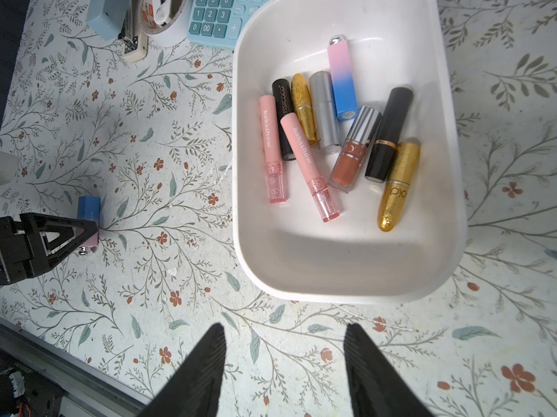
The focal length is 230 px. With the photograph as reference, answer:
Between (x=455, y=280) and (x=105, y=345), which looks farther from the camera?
(x=105, y=345)

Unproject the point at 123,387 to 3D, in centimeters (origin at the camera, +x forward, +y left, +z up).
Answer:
(31.5, 19.8, -21.6)

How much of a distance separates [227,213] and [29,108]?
19.45 inches

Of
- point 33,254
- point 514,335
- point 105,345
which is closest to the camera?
point 514,335

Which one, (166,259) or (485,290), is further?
(166,259)

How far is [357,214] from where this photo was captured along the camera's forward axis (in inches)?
8.91

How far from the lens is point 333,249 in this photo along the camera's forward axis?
23.1 centimetres

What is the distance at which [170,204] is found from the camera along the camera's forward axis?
0.317 metres

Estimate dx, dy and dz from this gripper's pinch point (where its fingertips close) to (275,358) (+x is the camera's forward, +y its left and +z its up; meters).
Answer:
(0.149, 0.007, -0.095)

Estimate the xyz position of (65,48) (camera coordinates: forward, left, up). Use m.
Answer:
(0.447, 0.395, 0.278)

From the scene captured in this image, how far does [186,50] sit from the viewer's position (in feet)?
1.097

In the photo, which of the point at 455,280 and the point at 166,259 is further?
the point at 166,259

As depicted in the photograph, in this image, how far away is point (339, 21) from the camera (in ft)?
0.721

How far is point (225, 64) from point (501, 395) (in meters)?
0.414

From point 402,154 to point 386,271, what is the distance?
3.77 inches

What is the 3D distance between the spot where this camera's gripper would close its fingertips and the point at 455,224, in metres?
0.125

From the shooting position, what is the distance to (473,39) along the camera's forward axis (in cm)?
20.5

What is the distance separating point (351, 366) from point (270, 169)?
0.598ft

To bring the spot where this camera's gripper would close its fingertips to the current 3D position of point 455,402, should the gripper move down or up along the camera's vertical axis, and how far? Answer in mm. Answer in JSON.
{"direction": "down", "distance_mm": 98}

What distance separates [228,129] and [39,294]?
1.332 feet

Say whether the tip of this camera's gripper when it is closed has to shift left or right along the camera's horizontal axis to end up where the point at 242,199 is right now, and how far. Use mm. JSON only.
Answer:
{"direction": "left", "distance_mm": 37}

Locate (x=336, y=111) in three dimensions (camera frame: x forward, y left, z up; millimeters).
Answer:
(230, -58, 90)

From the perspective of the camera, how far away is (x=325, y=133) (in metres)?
0.227

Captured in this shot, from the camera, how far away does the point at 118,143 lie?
0.367 metres

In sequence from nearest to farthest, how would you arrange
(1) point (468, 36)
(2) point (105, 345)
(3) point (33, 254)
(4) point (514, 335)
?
(4) point (514, 335) < (1) point (468, 36) < (3) point (33, 254) < (2) point (105, 345)

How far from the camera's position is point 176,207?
31.3 cm

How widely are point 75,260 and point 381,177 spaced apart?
449mm
